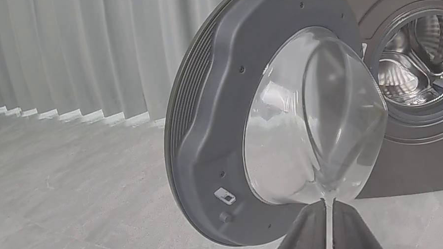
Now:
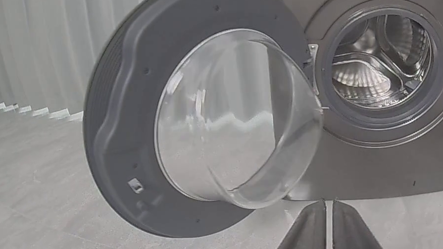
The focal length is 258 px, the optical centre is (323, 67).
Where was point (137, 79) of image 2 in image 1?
[232, 78]
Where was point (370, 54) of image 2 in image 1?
[400, 53]
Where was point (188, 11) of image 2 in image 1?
[279, 7]
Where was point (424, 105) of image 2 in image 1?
out of view
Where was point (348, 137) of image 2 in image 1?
[390, 135]
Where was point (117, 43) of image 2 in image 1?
[207, 38]
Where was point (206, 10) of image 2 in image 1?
[292, 7]
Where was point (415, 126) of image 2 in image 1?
out of view
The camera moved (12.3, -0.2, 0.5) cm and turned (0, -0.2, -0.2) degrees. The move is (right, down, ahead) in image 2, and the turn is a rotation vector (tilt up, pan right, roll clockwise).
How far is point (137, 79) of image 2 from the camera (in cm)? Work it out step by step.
In image 1: (232, 78)
Lens distortion: too large to triangulate
Depth: about 26.5 cm
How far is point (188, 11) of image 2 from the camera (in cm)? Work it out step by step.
In image 1: (279, 7)
Lens distortion: too large to triangulate
Depth: about 30.9 cm
